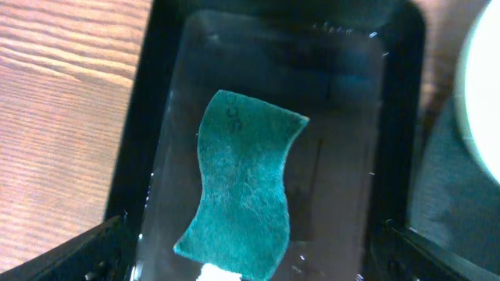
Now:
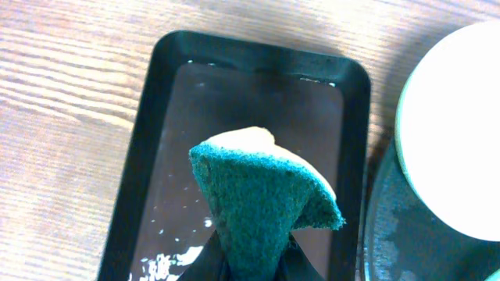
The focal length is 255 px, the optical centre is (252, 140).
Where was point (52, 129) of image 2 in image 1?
[50, 89]
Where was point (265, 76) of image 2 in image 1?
[289, 26]
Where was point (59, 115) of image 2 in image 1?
[57, 74]
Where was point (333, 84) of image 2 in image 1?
[373, 34]
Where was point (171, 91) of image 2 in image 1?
[179, 45]
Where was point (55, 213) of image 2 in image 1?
[56, 182]
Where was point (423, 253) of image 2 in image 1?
[485, 239]
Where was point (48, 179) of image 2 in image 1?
[47, 145]
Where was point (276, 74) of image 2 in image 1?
[303, 22]
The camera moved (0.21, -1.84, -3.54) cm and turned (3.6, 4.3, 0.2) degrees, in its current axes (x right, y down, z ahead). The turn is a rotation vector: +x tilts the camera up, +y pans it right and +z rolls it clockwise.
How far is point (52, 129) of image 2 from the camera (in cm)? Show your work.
Same point in image 1: (50, 89)
Lens distortion: small
Without the rotation = (50, 89) rotated by (-3.6, -4.3, -0.2) degrees = (19, 103)
Disparity in x = 19 − 52 = -33 px
Pixels from centre = 19 − 252 = -233 px
Depth = (focal length × move right − pixels from centre × move ahead) / disparity = (255 × 0.21 − (-233) × (-3.54)) / (-33) = (53.55 − 824.82) / (-33) = -771.27 / (-33) = 23.4 cm
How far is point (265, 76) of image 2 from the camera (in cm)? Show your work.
Same point in image 1: (289, 26)
Lens distortion: small
Without the rotation = (289, 26) rotated by (-3.6, -4.3, -0.2) degrees = (269, 45)
Disparity in y = 45 − 76 = -31 px
Pixels from centre = 45 − 140 = -95 px
Depth = (focal length × move down − pixels from centre × move ahead) / disparity = (255 × (-1.84) − (-95) × (-3.54)) / (-31) = (-469.2 − 336.3) / (-31) = -805.5 / (-31) = 26.0 cm
